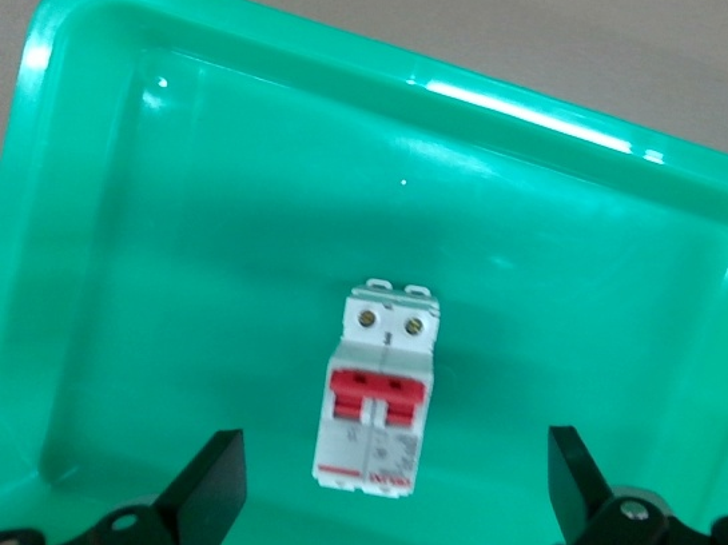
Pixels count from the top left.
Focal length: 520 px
Would the green tray at (223, 159) be on the left or right hand side of a person facing the camera head-on?
A) right B) left
Answer: A
Was the camera aimed too far left to have the green tray at (223, 159) centred?
A) no B) yes
Answer: A
